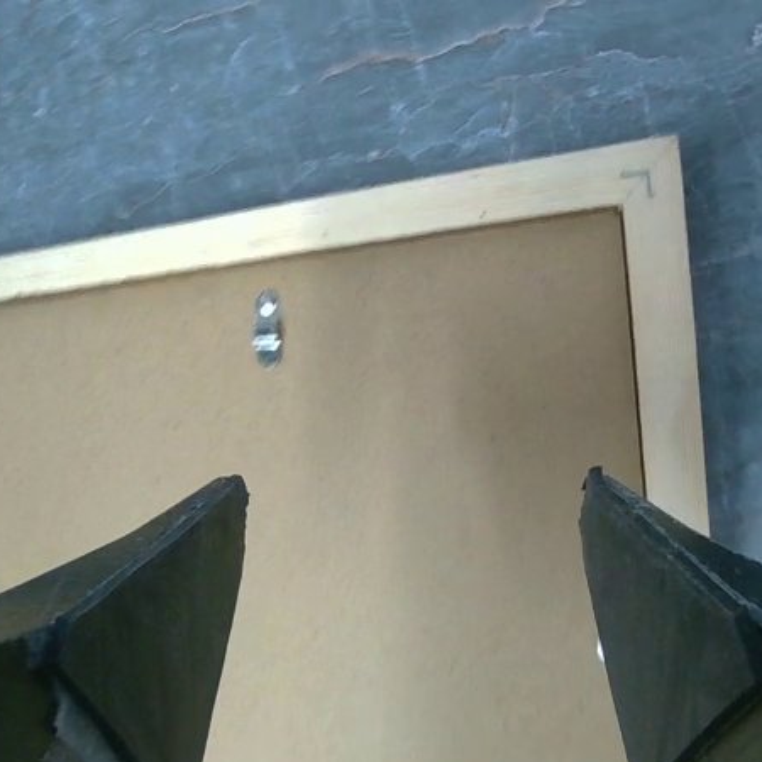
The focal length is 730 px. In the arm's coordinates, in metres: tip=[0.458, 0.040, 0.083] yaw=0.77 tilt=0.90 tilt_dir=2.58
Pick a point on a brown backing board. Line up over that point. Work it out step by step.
Brown backing board: pixel (17, 424)
Where the gripper would land: (484, 459)
Gap right in the picture ≈ -0.176 m
Gap up in the picture ≈ 0.009 m
Picture right, in the arm's axes = (cos(yaw), sin(yaw)) = (cos(0.77), sin(0.77)) = (0.718, 0.696)
Picture up, in the arm's axes = (-sin(yaw), cos(yaw)) = (-0.696, 0.718)
Move = gap right * picture right + gap up * picture up = -0.176 * (0.718, 0.696) + 0.009 * (-0.696, 0.718) = (-0.133, -0.116) m
Goal = tip + move = (0.458, 0.040) + (-0.133, -0.116) = (0.325, -0.076) m
Distance to move = sqrt((-0.133)^2 + (-0.116)^2) = 0.176 m
Lined up already (within 0.02 m)? 0.176 >= 0.02, so no
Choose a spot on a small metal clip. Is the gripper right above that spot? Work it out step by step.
Small metal clip: pixel (266, 305)
Where the gripper would land: (484, 459)
Gap right in the picture ≈ -0.071 m
Gap up in the picture ≈ 0.048 m
Picture right, in the arm's axes = (cos(yaw), sin(yaw)) = (cos(0.77), sin(0.77)) = (0.718, 0.696)
Picture up, in the arm's axes = (-sin(yaw), cos(yaw)) = (-0.696, 0.718)
Move = gap right * picture right + gap up * picture up = -0.071 * (0.718, 0.696) + 0.048 * (-0.696, 0.718) = (-0.084, -0.015) m
Goal = tip + move = (0.458, 0.040) + (-0.084, -0.015) = (0.374, 0.025) m
Distance to move = sqrt((-0.084)^2 + (-0.015)^2) = 0.085 m
Lined up (within 0.02 m)? 0.085 >= 0.02, so no
